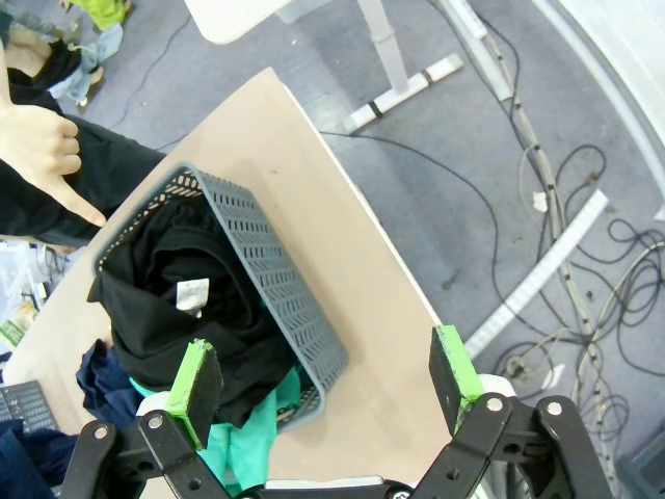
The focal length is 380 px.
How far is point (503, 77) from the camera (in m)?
1.17
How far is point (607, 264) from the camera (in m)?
1.08
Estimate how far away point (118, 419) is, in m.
0.50
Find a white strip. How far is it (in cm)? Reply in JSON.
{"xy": [551, 262], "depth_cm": 113.4}
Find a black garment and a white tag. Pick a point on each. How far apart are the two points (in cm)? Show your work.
Black garment: at (181, 244), depth ~ 35.7 cm
White tag: at (190, 291), depth ~ 36.4 cm
Difference in the image plane ~ 4.8 cm
Depth difference = 36.4 - 35.7 = 0.7 cm
Total distance = sqrt(difference in the image plane**2 + depth difference**2) = sqrt(4.8**2 + 0.7**2) = 4.9 cm
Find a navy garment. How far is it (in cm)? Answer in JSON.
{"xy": [111, 400], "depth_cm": 50.1}
